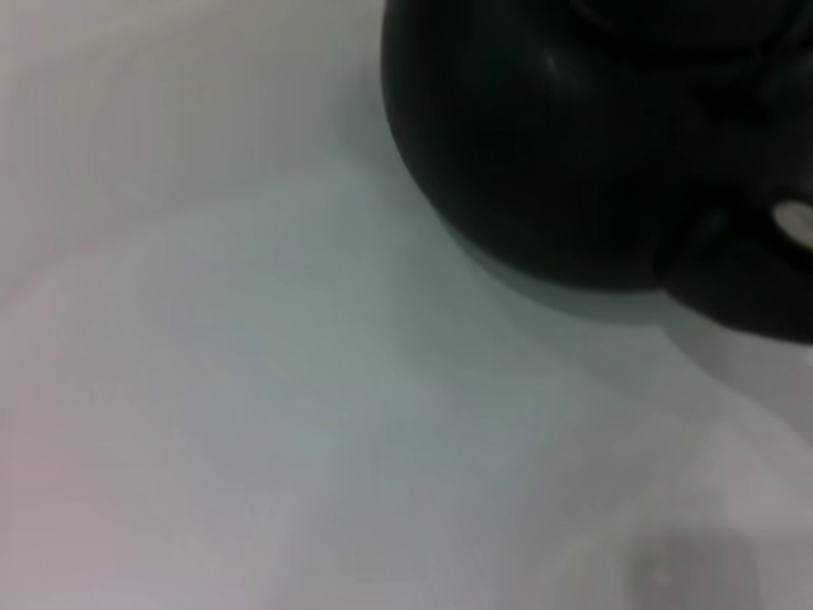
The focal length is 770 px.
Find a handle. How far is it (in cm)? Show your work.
Position in the image: (741, 266)
Edges: (736, 201), (736, 329)
Apparent span = 329 - 201 = 128 px
Real span ≈ 2.9 cm
Depth = focal length · real span / apparent span = 770 · 2.9 / 128 = 17.4 cm
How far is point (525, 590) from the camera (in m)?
0.200
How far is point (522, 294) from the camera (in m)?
0.231
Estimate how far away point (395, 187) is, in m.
0.242
